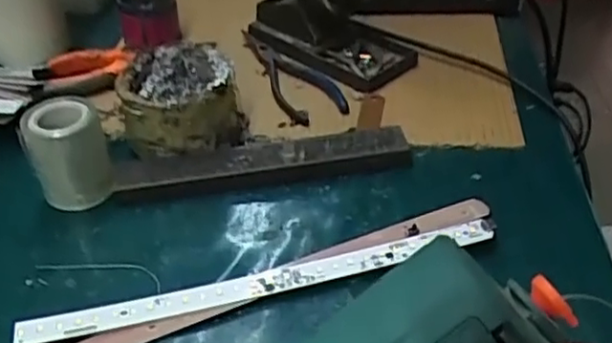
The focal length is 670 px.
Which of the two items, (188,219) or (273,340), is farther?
(188,219)

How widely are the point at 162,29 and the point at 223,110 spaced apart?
0.639 feet

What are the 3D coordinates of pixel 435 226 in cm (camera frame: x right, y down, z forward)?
(8.3, 3.5, 42.9)

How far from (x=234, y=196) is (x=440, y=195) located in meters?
0.15

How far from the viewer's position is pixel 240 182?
48.2 cm

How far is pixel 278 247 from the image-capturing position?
0.43m

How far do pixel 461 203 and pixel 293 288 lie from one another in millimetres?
132

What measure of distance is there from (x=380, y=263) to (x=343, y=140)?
0.12m

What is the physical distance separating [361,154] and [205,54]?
15.1 centimetres

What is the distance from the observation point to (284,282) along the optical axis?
0.40m

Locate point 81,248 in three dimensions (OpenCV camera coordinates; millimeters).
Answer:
(-146, 50, 440)

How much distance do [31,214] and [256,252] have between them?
0.17m

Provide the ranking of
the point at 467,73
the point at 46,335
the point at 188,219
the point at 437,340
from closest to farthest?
the point at 437,340, the point at 46,335, the point at 188,219, the point at 467,73

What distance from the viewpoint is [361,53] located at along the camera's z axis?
60.8 centimetres

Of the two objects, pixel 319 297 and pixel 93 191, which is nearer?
pixel 319 297

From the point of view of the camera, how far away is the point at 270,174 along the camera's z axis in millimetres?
481

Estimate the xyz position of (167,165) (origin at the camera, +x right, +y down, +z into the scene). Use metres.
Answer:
(-0.100, -0.004, 0.488)

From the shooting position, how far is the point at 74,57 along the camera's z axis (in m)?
0.61

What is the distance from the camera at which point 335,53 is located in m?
0.61

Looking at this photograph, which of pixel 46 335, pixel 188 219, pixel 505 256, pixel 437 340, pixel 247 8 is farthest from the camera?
pixel 247 8

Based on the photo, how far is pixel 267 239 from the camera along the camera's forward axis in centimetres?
44.4

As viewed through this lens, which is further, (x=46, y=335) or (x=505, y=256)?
(x=505, y=256)

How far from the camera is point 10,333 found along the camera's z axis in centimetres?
38.0
